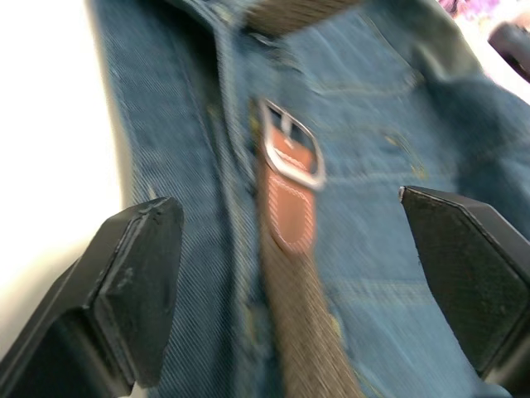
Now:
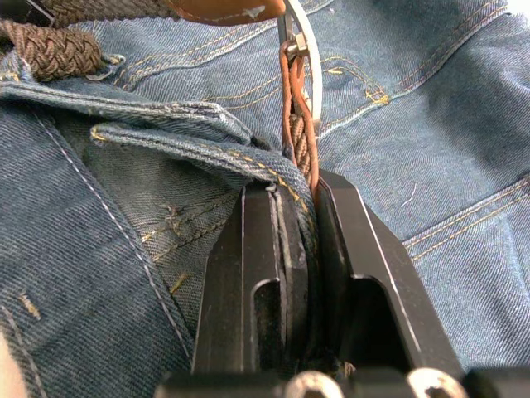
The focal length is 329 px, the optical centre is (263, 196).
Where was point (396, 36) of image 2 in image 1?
[444, 133]
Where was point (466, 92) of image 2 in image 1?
[490, 191]
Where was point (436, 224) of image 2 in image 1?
hidden
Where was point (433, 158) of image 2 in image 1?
hidden
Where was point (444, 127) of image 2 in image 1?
hidden
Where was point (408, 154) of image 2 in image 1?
hidden
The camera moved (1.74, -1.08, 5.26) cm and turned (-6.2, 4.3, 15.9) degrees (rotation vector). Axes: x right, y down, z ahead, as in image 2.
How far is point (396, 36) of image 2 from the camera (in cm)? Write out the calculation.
In image 1: (444, 133)
Lens distortion: small
Corrected for the turn = (444, 133) rotated by (6.2, -4.3, -15.9) degrees = (390, 54)
Shift in y = 54 - 36 = 18 px
Pixels from centre = 54 - 196 = -142 px
Depth = (focal length × move down - pixels from centre × move ahead) / shift = (329 × (-1.08) - (-142) × 5.26) / 18 = (-355.32 - (-746.92)) / 18 = 391.6 / 18 = 21.8 cm
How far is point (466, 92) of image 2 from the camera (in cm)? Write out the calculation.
In image 1: (490, 191)
Lens distortion: small
Corrected for the turn = (490, 191) rotated by (6.2, -4.3, -15.9) degrees = (445, 100)
Shift in x = 445 - 466 = -21 px
Pixels from centre = 445 - 263 = 182 px
Depth = (focal length × move right - pixels from centre × move ahead) / shift = (329 × 1.74 - 182 × 5.26) / (-21) = (572.46 - 957.32) / (-21) = -384.86 / (-21) = 18.3 cm
